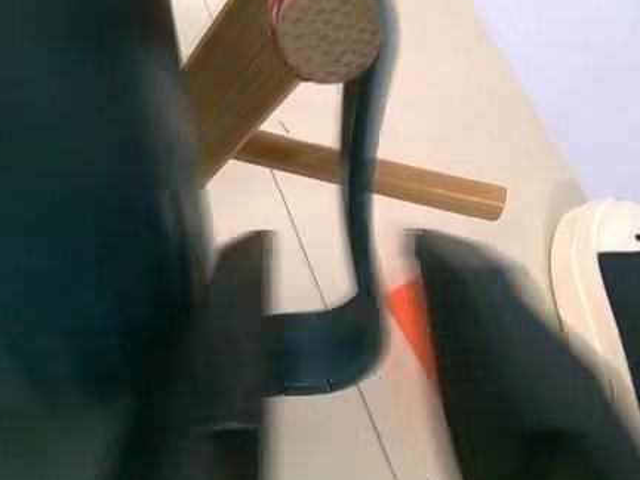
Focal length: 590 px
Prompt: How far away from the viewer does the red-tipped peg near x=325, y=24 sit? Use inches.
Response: 2.5 in

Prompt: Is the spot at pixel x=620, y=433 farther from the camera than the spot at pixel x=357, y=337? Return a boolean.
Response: false

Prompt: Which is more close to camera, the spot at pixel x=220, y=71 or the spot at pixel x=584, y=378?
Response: the spot at pixel x=584, y=378

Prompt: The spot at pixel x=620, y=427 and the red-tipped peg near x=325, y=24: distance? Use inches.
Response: 2.1 in

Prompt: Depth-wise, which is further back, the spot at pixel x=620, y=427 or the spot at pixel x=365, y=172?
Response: the spot at pixel x=365, y=172

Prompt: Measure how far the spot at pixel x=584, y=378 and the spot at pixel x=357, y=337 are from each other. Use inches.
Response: 1.6 in

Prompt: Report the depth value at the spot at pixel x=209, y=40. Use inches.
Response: 4.9 in

